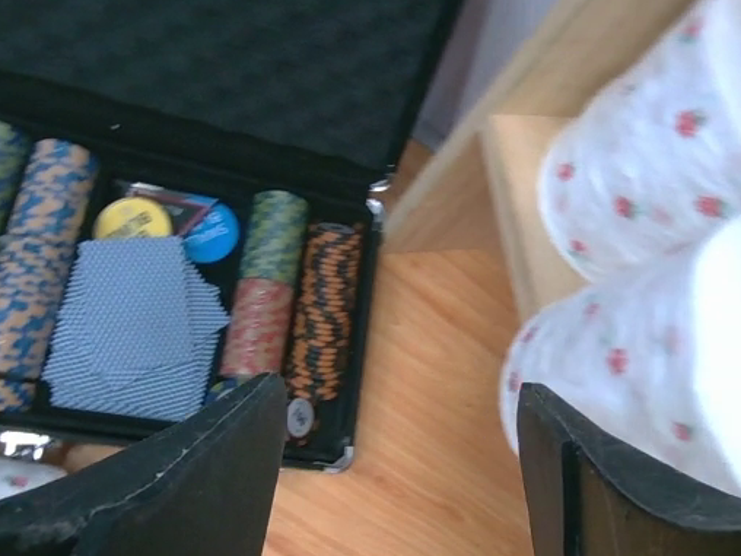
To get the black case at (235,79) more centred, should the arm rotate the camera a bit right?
No
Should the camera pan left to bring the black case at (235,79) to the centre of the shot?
Yes
